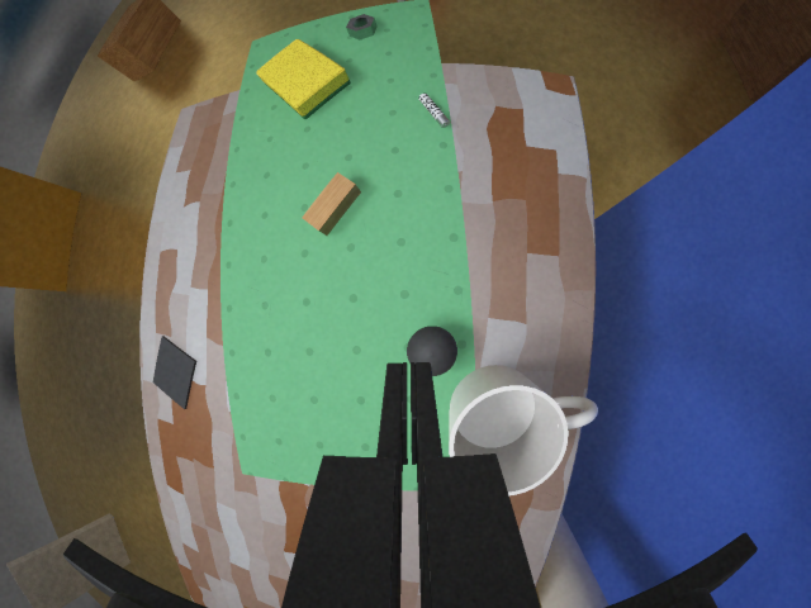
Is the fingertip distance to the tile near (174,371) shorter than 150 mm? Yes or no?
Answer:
no
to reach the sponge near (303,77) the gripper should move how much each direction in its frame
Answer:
Should be 113 mm to the left, 204 mm up and 252 mm forward.
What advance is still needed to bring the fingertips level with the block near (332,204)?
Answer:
197 mm ahead.
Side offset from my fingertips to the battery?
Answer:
26 mm to the right or so.
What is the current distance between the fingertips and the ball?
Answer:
About 136 mm straight-line.
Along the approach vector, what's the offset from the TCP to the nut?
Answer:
287 mm.
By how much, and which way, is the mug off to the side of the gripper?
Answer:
Just about 95 mm to the right.
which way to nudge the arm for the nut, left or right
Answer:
Left!
